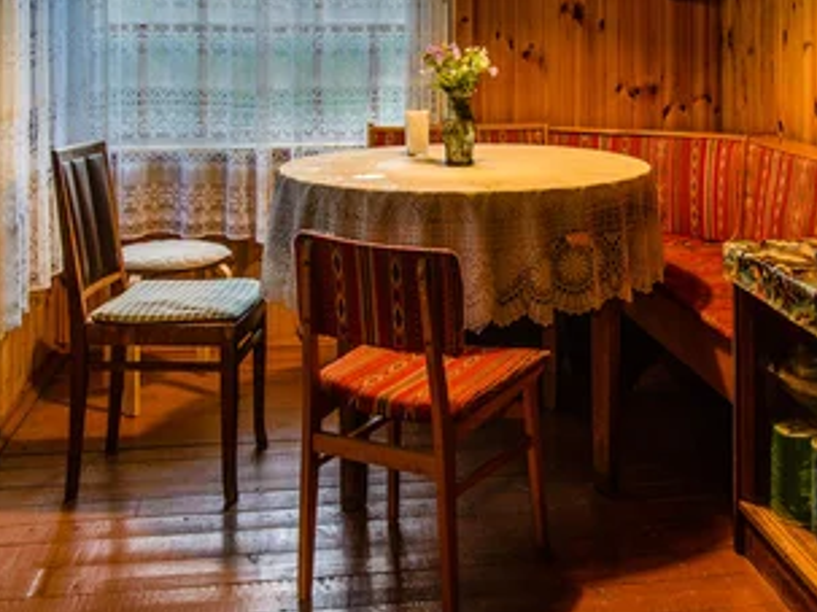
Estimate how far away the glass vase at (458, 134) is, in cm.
351.2
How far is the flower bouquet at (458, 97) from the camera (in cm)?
347.7
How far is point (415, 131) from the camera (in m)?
3.709
